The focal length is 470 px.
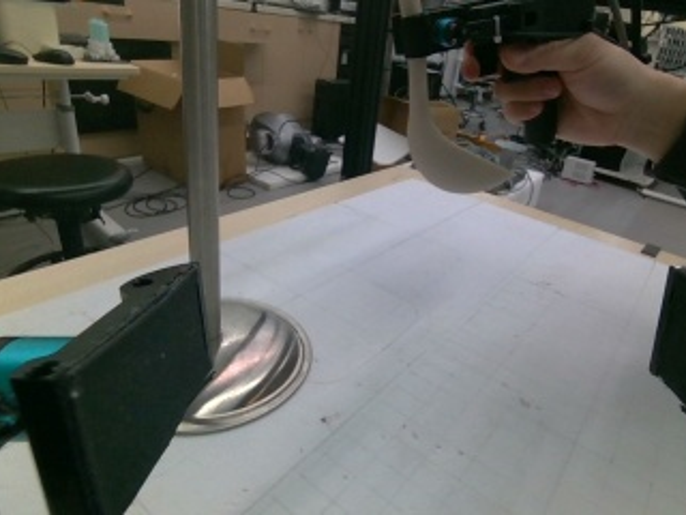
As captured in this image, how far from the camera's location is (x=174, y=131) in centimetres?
241.1

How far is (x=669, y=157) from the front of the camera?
12.03 inches

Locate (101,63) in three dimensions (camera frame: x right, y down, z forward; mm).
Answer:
(-793, -642, 1606)

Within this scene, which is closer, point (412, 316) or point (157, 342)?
point (157, 342)

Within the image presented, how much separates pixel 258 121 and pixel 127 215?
104.4 cm

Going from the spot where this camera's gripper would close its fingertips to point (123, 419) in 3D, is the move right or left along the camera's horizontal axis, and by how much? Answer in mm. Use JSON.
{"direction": "left", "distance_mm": 51}

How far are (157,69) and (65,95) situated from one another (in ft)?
1.582

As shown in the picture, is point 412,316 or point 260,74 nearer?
point 412,316

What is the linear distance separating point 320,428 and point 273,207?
15.65 inches

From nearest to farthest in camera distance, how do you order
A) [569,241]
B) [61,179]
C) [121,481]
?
1. [121,481]
2. [569,241]
3. [61,179]

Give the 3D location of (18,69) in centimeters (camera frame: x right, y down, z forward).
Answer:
(-92.1, -53.5, 140.5)

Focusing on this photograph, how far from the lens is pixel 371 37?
149.5 cm

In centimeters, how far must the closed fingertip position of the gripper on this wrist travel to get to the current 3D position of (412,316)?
32.7

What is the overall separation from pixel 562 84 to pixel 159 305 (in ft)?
1.073

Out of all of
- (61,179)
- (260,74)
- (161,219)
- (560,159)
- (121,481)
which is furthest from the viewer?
(560,159)

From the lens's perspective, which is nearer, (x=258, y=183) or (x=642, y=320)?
(x=642, y=320)

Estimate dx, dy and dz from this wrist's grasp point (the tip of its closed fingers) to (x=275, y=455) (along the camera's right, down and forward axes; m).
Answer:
(-0.059, 0.111, 0.169)

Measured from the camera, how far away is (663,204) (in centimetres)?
306.7

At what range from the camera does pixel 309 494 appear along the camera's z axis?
0.259 meters

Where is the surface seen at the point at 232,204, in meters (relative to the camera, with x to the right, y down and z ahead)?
(-0.518, -0.249, 2.264)

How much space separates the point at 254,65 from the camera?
114.88 inches

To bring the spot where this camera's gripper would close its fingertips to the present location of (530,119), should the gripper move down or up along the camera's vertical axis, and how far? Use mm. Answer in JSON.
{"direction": "up", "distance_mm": 111}

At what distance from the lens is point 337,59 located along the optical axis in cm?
342.8

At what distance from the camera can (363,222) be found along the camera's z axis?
629mm

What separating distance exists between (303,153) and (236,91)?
0.549 metres

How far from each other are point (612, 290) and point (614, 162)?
336.1 centimetres

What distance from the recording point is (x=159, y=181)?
2528 mm
